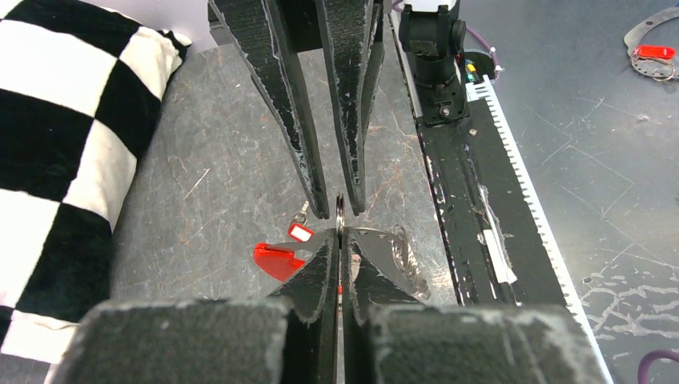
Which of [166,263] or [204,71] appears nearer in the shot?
[166,263]

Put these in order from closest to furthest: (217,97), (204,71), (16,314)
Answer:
(16,314), (217,97), (204,71)

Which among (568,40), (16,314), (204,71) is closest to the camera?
(16,314)

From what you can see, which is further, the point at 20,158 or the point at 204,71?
the point at 204,71

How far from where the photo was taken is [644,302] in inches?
14.62

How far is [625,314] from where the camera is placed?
1.214ft

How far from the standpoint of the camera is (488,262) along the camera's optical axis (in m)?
0.431

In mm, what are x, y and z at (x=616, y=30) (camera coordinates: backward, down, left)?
(-550, -262, -437)

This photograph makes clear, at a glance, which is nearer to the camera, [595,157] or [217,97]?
[595,157]

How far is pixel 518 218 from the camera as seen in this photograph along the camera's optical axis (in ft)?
1.462

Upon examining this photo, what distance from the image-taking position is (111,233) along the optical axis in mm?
550

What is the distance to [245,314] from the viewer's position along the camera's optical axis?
0.032 m

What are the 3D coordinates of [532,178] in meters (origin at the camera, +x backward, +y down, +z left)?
(-0.468, -0.020, -0.254)

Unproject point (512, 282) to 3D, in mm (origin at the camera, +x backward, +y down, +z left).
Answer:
(-412, 108, -200)

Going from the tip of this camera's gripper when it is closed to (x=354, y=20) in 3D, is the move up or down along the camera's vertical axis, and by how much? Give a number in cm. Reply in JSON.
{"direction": "up", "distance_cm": 7.0}

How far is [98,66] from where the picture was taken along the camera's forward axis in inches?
23.11

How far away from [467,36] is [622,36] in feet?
0.771

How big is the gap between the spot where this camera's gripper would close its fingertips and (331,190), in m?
0.386

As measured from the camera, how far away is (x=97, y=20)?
0.632m

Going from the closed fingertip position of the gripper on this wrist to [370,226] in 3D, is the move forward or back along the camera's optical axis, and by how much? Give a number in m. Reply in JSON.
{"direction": "forward", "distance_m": 0.343}

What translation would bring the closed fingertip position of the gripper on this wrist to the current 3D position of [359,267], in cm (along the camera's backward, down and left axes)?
(4.9, 0.3, -0.6)

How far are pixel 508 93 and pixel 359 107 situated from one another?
0.516 metres

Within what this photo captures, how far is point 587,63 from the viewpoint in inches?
21.01

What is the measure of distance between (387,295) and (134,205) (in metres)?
0.665

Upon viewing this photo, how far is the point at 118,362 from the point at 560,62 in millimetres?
671

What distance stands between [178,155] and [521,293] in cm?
60.9

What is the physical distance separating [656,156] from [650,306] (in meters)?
0.198
